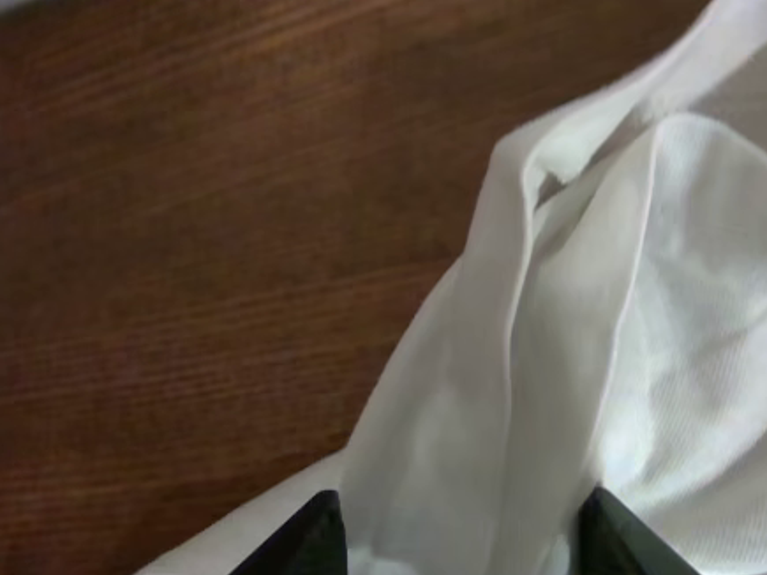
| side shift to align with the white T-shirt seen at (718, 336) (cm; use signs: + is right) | +5 |
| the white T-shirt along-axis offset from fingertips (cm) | 2 |
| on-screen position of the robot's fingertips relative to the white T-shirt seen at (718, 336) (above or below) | below |
